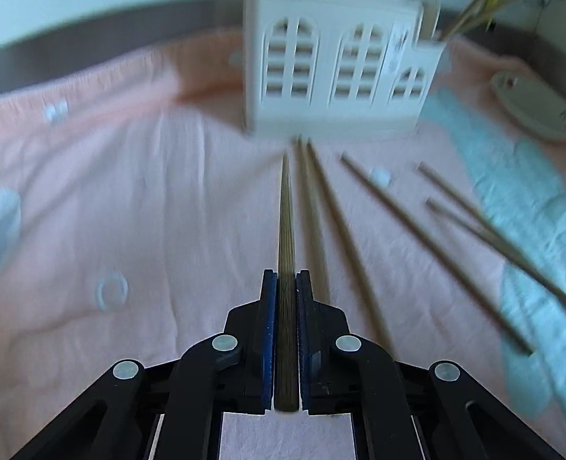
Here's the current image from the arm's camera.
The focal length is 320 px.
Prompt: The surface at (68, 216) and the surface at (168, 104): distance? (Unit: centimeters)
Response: 17.0 cm

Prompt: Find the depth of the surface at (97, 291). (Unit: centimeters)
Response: 19.0 cm

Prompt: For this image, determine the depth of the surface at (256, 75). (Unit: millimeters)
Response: 247 mm

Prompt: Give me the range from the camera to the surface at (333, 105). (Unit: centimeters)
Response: 27.7 cm

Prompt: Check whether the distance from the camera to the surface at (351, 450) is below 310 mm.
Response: yes

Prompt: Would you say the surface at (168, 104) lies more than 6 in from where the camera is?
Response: yes

